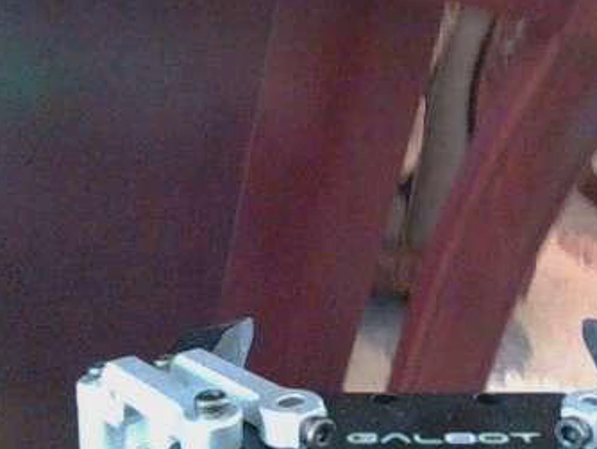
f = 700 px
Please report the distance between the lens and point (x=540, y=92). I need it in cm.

37.9 cm

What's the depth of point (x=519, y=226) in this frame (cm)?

44.2 cm

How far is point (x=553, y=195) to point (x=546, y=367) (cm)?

97.6 cm

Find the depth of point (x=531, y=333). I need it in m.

1.413 m

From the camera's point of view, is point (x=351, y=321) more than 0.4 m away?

Yes

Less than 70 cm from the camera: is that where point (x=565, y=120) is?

Yes

